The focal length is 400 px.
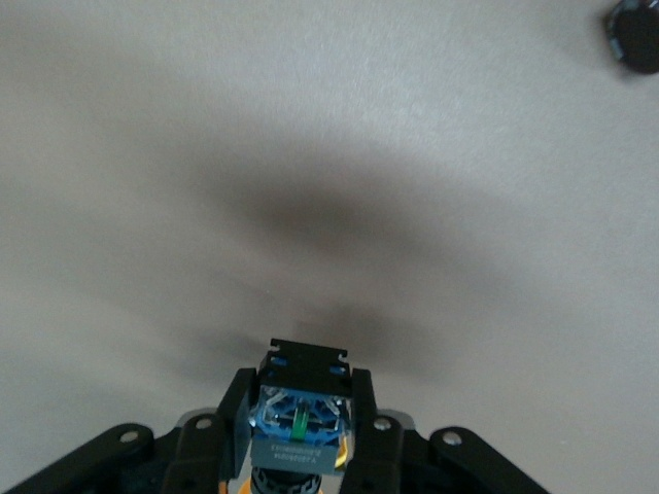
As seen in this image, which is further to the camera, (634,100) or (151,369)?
(151,369)

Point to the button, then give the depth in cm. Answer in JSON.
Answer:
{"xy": [639, 39], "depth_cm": 14.3}

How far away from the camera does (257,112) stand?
0.175m

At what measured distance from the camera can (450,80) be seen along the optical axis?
0.543ft

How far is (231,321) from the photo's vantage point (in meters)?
0.203

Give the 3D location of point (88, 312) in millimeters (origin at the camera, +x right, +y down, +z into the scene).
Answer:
(-129, 34, 208)

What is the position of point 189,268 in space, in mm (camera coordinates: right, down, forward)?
(-70, 10, 197)

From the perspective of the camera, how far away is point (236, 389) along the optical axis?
0.141 metres

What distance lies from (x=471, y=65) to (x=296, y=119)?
0.076 metres

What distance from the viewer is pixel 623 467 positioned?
0.210m

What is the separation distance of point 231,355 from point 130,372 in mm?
59

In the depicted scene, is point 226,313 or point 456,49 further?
point 226,313

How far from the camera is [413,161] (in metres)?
0.175

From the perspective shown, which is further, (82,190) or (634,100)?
(82,190)

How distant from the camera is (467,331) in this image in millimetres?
196

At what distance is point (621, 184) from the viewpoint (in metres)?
0.172

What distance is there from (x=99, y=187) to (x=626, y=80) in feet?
0.774

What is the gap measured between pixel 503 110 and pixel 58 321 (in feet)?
0.799
